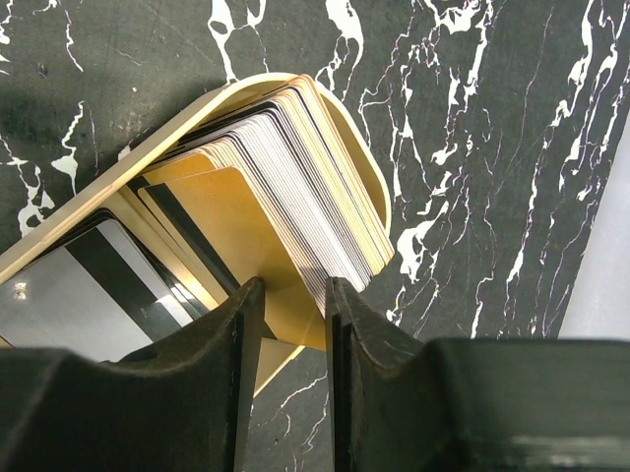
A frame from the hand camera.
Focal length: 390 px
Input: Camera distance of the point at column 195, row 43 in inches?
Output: 6.2
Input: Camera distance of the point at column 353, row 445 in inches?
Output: 2.9
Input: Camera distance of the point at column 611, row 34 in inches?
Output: 12.1
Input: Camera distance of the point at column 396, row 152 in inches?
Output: 8.8
